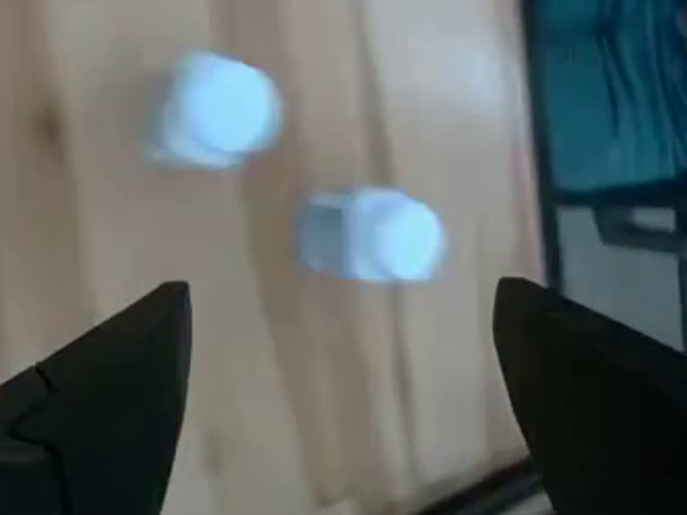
- How far to go forward till I'm level with the white bottle near <369, 230> (inches)? Number only.
= 8.3
- Give the horizontal offset in the image from the fingertips to the white bottle near <369, 230>. Answer in inches. Number only. Use signs: + is left.
= -1.3
